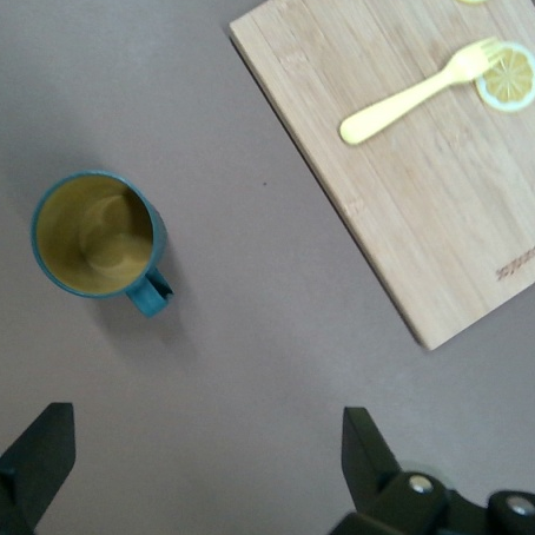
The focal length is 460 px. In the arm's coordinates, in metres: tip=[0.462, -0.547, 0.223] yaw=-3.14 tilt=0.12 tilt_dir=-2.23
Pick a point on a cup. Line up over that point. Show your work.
Cup: at (97, 232)
Going straight down, the gripper lands at: (208, 330)
Offset right in the image ≈ -0.093 m
Offset up in the image ≈ 0.087 m
Image right, in the arm's axes = (cos(yaw), sin(yaw)) = (cos(-3.14), sin(-3.14)) = (-1.000, -0.002)
Image up, in the arm's axes = (-sin(yaw), cos(yaw)) = (0.002, -1.000)
Move = offset right · image right + offset up · image up = -0.093 · (-1.000, -0.002) + 0.087 · (0.002, -1.000) = (0.093, -0.087) m
New position = tip + move = (0.462, -0.547) + (0.093, -0.087) = (0.555, -0.634) m
Distance to move = √(0.093² + (-0.087)²) = 0.127 m
Lined up already (within 0.02 m)? 0.127 ≥ 0.02, so no
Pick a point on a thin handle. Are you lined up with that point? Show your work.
Thin handle: at (367, 123)
Going straight down, the gripper lands at: (208, 330)
Offset right in the image ≈ 0.135 m
Offset up in the image ≈ 0.175 m
Image right, in the arm's axes = (cos(yaw), sin(yaw)) = (cos(-3.14), sin(-3.14)) = (-1.000, -0.002)
Image up, in the arm's axes = (-sin(yaw), cos(yaw)) = (0.002, -1.000)
Move = offset right · image right + offset up · image up = 0.135 · (-1.000, -0.002) + 0.175 · (0.002, -1.000) = (-0.135, -0.175) m
New position = tip + move = (0.462, -0.547) + (-0.135, -0.175) = (0.327, -0.722) m
Distance to move = √((-0.135)² + (-0.175)²) = 0.221 m
Lined up (within 0.02 m)? 0.221 ≥ 0.02, so no
